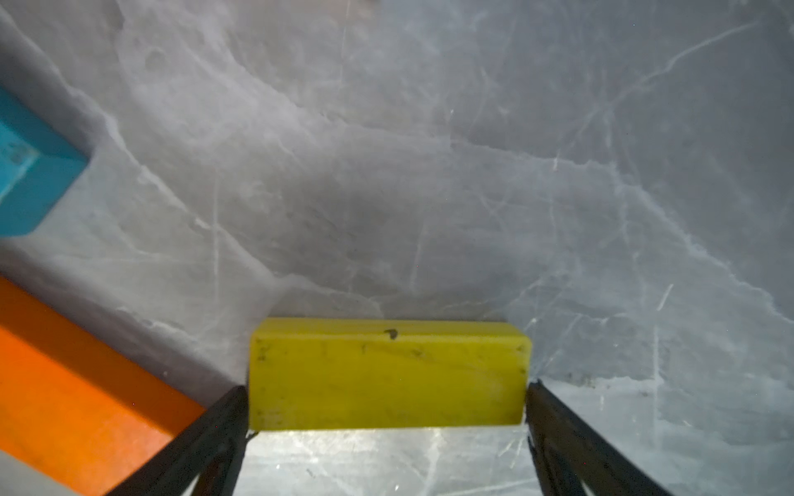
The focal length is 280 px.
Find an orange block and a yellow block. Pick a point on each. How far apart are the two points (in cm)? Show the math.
Orange block: pixel (89, 416), depth ≈ 8.3 cm
Yellow block: pixel (337, 374), depth ≈ 8.5 cm
Offset in the image plane ≈ 7.5 cm
Depth offset = 8.5 − 8.3 = 0.2 cm
Distance = √(offset in the image plane² + depth offset²) = √(7.5² + 0.2²) = 7.5 cm
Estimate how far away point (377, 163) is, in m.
0.098
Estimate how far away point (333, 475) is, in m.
0.105
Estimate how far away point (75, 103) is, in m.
0.087
